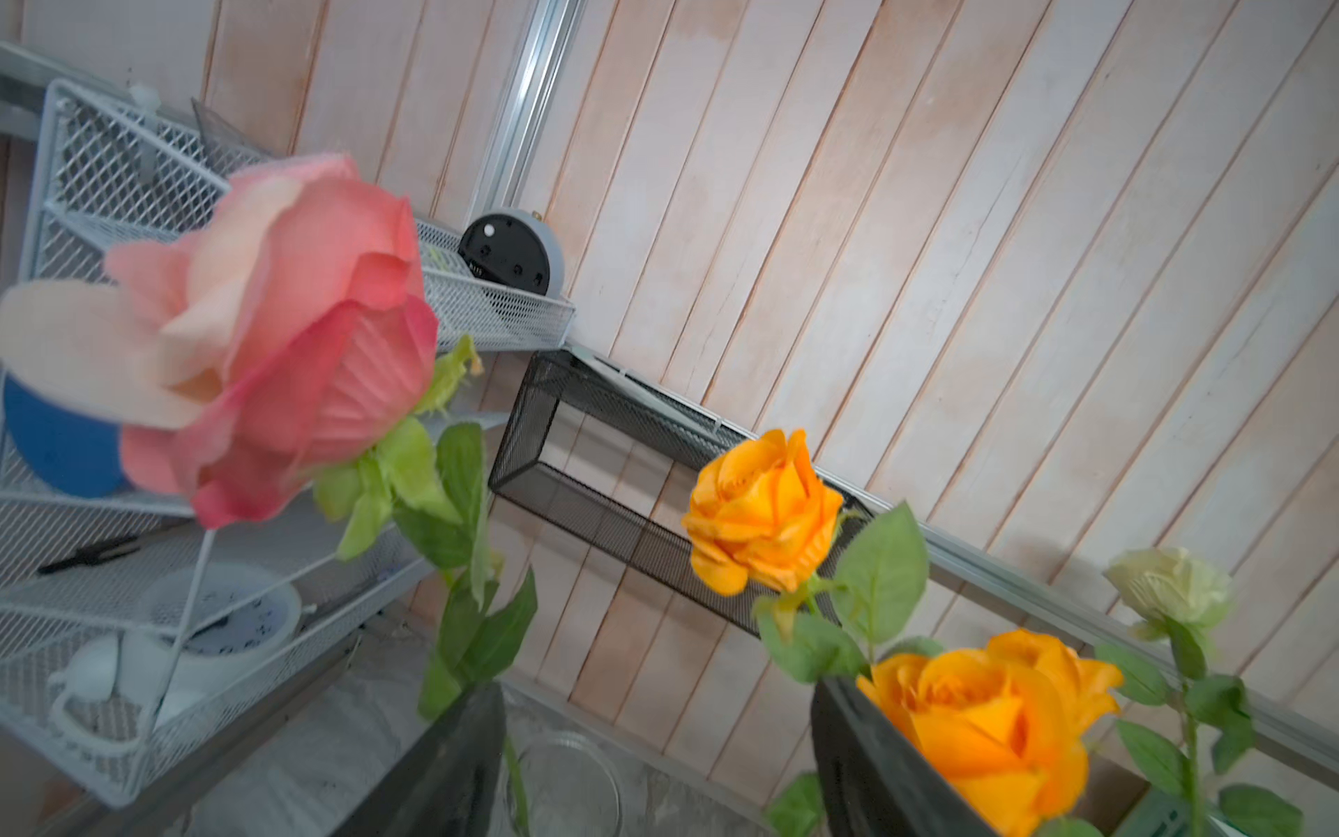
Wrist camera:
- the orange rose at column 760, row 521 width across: 63 mm
